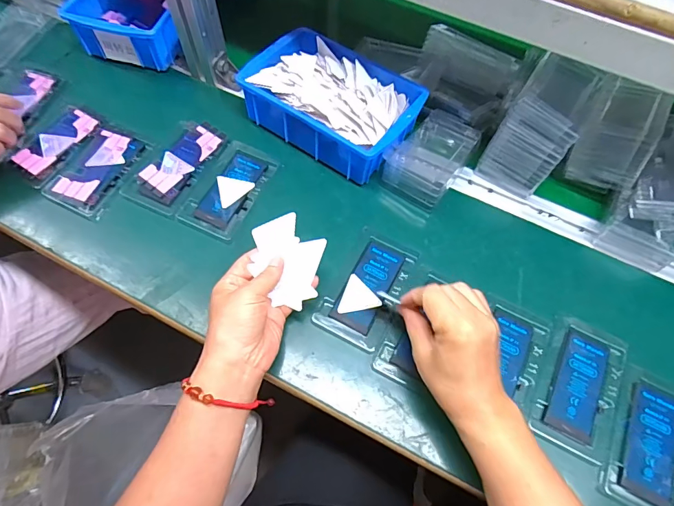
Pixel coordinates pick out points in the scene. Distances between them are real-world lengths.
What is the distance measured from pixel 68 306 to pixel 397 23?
0.692 metres

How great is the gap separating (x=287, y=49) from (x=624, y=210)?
1.457 feet

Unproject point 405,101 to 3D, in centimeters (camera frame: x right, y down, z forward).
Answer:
(8.5, -18.8, 51.3)

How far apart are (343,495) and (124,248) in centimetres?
38.2

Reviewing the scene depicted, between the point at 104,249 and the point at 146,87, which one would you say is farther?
the point at 146,87

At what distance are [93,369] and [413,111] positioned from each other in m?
1.020

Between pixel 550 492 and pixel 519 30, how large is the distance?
1.265ft

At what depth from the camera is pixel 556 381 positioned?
408 millimetres

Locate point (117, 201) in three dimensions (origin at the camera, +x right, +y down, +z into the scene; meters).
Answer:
(-0.254, -0.060, 0.480)

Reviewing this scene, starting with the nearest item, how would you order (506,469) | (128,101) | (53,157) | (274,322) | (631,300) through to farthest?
(506,469)
(274,322)
(631,300)
(53,157)
(128,101)

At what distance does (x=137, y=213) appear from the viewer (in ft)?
1.554

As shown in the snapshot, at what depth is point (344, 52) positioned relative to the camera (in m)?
0.520

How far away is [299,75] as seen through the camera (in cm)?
49.5

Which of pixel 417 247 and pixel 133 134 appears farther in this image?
pixel 133 134

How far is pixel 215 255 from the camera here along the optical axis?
0.458m

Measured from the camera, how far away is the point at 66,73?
0.564 m

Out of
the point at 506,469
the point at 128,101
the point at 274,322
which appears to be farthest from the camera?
the point at 128,101

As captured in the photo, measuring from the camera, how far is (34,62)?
1.863ft

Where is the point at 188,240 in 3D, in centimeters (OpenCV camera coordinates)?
(-16.6, -1.4, 46.1)

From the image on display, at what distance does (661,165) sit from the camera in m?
0.465

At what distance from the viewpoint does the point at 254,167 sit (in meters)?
0.508

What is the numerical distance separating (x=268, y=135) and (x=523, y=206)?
0.333 metres

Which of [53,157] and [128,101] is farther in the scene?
[128,101]
